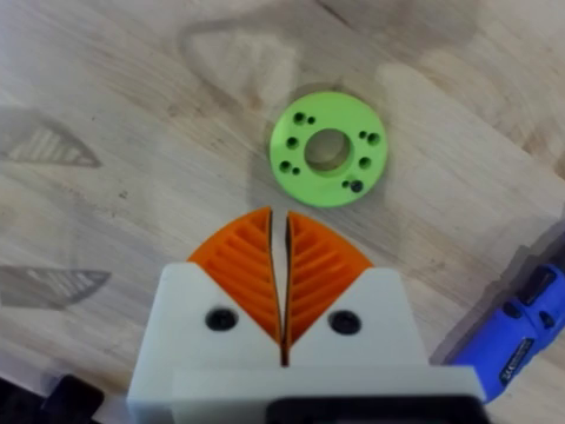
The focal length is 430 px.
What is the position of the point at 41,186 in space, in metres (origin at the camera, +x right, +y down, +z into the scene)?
(-0.197, -0.021, 0.346)

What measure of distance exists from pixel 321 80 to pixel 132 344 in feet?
0.968

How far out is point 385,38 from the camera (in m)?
0.312

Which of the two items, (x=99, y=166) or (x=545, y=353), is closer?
(x=99, y=166)

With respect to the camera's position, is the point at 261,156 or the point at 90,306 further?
the point at 90,306

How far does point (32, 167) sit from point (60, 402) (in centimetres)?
22.3

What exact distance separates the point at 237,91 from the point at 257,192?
82 mm

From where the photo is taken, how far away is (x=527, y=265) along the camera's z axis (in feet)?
1.263

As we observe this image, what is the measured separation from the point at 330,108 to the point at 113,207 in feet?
0.636

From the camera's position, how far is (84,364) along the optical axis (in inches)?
16.33

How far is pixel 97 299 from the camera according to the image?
0.387 metres

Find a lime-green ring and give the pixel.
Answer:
[327, 150]

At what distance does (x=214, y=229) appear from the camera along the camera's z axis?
0.363 m

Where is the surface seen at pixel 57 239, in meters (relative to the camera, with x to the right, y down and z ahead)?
(-0.193, 0.024, 0.364)

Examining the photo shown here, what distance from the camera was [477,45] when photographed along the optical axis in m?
0.315

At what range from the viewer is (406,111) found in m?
0.332

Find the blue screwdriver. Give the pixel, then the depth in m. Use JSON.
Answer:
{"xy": [543, 318], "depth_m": 0.359}

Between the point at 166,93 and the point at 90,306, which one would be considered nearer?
the point at 166,93

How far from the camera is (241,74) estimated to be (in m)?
0.318
